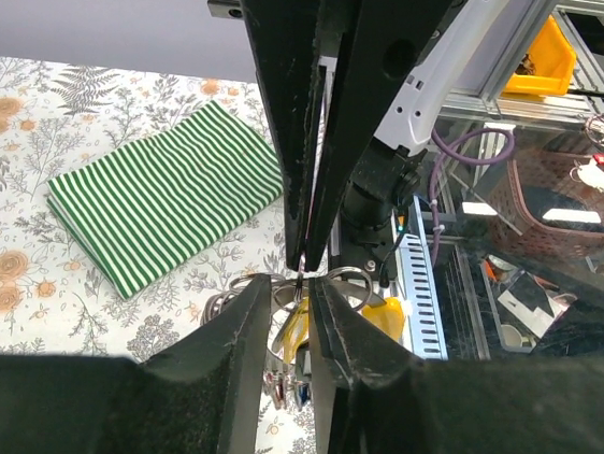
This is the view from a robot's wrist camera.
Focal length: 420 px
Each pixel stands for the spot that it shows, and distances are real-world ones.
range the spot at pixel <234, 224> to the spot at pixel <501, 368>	19.8 in.
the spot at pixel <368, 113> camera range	4.2 in.
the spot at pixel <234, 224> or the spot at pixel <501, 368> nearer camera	The spot at pixel <501, 368>.
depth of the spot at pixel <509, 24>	26.1 in.
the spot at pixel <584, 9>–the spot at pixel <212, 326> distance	52.1 in.
